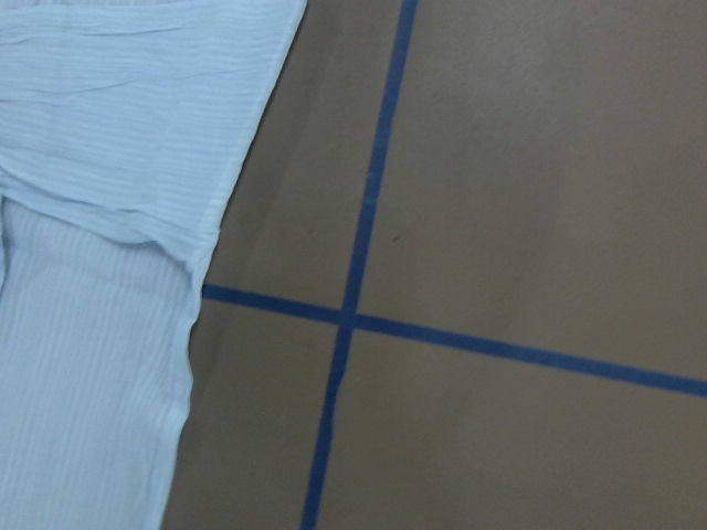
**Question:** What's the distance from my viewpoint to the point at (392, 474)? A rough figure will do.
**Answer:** It's roughly 322 mm from the lens.

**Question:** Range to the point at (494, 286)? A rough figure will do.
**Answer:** It's about 321 mm away.

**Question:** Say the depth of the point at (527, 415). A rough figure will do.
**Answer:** About 317 mm.

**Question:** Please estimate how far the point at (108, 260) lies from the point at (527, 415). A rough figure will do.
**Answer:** I get 288 mm.

